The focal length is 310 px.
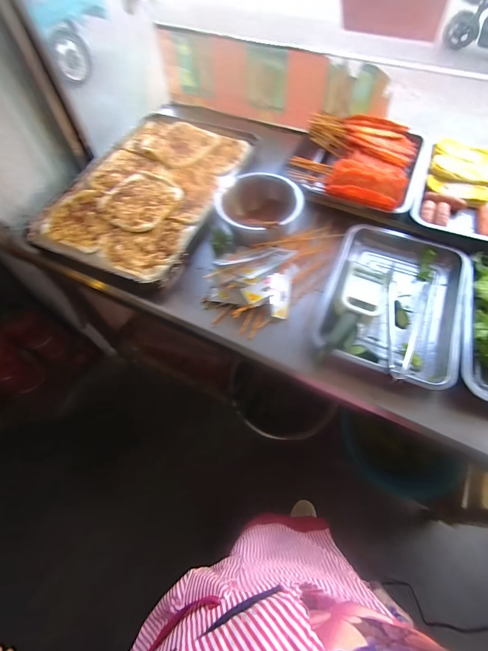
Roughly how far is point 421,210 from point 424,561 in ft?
3.97

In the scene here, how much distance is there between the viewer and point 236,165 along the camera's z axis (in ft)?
2.88

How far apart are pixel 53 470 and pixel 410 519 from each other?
143.9cm

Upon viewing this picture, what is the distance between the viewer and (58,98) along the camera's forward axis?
772mm

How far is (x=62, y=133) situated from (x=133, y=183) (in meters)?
0.22

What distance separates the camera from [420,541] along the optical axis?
3.555 ft

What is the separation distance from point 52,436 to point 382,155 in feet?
5.27

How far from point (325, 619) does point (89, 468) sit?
1.46m

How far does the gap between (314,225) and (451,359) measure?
1.470 ft

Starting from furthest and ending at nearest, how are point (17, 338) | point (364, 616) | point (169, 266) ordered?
point (17, 338) > point (169, 266) > point (364, 616)

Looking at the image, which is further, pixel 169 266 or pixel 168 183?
pixel 168 183

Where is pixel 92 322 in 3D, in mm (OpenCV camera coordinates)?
(-574, -13, 1156)

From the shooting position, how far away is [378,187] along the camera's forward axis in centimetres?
71.6

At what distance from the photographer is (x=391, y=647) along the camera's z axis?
0.20 metres

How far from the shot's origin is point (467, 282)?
2.085ft

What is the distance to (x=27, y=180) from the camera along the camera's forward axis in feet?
2.67

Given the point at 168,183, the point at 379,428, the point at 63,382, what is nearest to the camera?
the point at 168,183

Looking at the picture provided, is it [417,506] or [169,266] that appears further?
[417,506]

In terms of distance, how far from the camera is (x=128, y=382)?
59.21 inches

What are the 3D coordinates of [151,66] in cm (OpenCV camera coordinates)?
(-32.1, -89.5, 105.6)

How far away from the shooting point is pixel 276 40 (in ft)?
2.93

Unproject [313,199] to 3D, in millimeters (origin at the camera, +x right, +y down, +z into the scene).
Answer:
(175, -319, 772)

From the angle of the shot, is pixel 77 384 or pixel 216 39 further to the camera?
pixel 77 384
